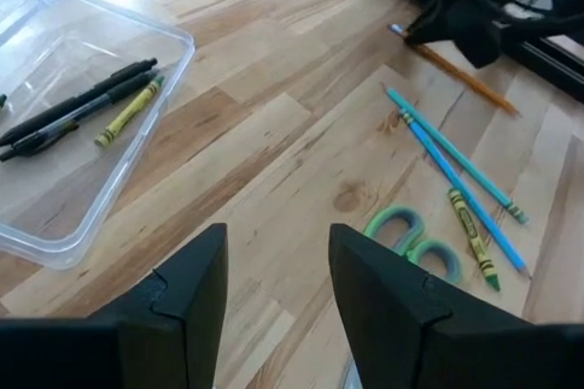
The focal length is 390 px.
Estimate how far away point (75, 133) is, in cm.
28.6
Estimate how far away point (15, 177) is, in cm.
25.4
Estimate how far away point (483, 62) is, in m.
0.398
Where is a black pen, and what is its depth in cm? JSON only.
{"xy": [47, 136], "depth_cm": 26.9}
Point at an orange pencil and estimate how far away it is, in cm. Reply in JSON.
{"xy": [477, 84], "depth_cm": 46.8}
